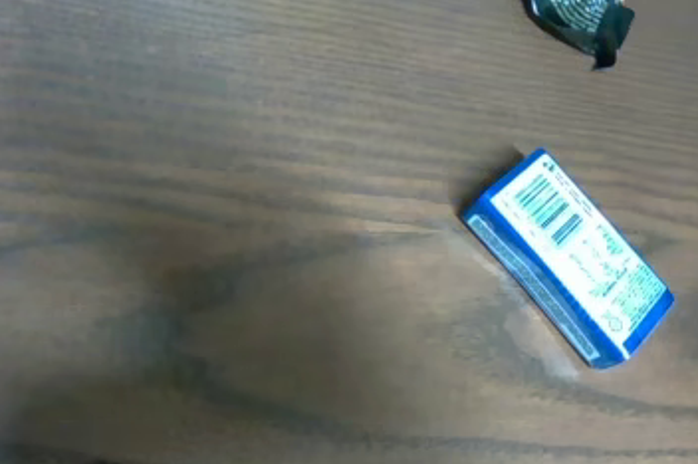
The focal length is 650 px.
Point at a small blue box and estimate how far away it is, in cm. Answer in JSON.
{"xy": [572, 260], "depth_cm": 22.6}
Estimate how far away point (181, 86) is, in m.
0.218
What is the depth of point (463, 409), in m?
0.216
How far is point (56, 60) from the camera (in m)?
0.204
